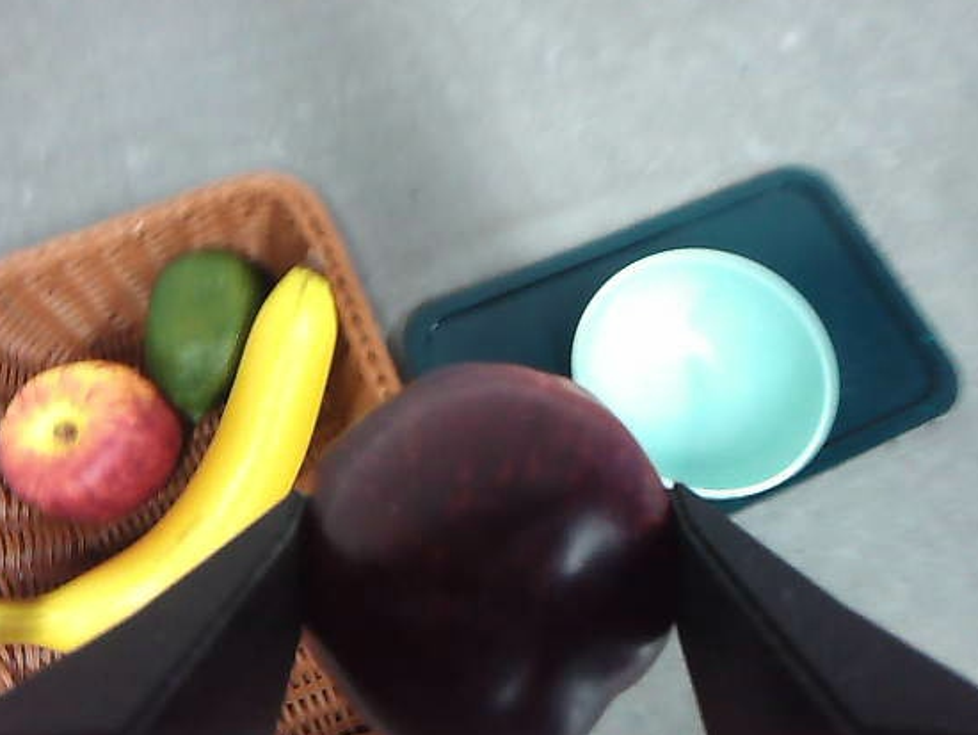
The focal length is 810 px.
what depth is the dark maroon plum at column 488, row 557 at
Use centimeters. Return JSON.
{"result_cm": 9.6}

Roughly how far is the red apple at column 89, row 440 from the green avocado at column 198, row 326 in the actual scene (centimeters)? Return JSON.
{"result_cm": 6.7}

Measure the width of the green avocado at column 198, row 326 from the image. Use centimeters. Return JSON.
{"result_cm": 4.7}

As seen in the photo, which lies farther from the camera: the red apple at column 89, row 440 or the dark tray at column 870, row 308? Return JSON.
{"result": "dark tray"}

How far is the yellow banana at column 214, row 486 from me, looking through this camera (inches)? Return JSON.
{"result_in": 14.2}

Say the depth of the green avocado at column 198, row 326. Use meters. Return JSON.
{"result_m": 0.375}

